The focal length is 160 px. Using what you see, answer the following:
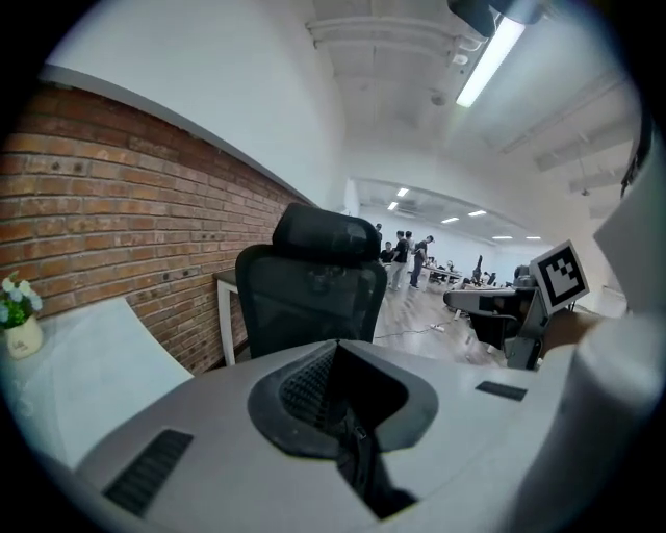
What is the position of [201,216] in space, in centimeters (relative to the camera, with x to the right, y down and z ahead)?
(-64.2, -24.2, 62.2)

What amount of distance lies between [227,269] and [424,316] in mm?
2915

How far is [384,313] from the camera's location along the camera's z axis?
7.905 ft

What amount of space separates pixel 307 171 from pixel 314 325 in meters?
1.379

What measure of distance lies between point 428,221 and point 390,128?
3.417 metres

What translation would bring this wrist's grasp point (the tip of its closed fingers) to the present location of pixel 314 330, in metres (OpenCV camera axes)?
(-0.062, 0.151, 0.356)

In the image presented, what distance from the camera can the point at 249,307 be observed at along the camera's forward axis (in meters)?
0.383

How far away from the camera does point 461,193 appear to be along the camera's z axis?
1.909 metres

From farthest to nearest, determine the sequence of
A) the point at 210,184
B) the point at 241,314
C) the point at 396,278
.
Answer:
the point at 396,278 > the point at 241,314 > the point at 210,184

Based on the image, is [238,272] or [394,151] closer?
[238,272]

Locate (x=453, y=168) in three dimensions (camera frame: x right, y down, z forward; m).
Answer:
(1.900, -1.526, 1.867)

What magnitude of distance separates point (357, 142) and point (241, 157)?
220.8 centimetres

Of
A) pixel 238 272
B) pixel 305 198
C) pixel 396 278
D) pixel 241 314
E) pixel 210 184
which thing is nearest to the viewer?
pixel 238 272

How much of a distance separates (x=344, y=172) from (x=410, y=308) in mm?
2693

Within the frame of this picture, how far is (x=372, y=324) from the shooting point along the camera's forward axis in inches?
21.94

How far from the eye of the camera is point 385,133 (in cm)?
200.7

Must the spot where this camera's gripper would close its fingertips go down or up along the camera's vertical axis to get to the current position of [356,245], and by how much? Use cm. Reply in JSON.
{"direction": "up", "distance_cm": 11.9}

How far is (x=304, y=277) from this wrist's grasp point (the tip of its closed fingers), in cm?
35.7

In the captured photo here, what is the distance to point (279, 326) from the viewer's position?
1.377ft

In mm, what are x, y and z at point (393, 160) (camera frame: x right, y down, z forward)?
(950, -1608, 2065)

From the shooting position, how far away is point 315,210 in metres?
0.465

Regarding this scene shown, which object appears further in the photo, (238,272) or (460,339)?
(460,339)

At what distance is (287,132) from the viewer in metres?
0.873

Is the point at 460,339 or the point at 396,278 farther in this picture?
the point at 396,278

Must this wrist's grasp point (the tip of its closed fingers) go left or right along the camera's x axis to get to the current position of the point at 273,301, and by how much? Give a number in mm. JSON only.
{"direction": "left", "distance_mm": 171}

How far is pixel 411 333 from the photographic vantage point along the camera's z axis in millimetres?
1917

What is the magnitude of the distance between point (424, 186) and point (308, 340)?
8.456 feet
